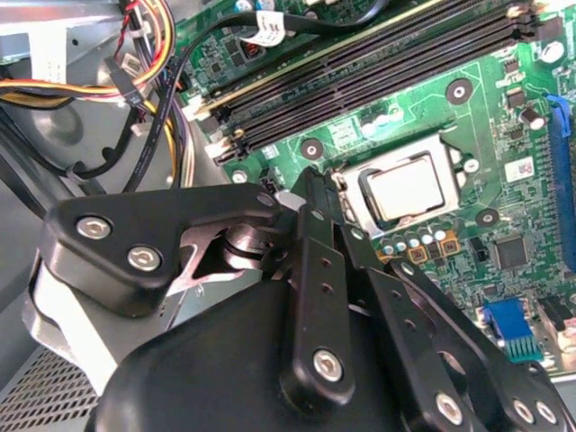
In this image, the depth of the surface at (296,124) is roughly 18cm.
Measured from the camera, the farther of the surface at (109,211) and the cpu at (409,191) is the cpu at (409,191).
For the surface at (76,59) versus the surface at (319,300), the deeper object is the surface at (76,59).
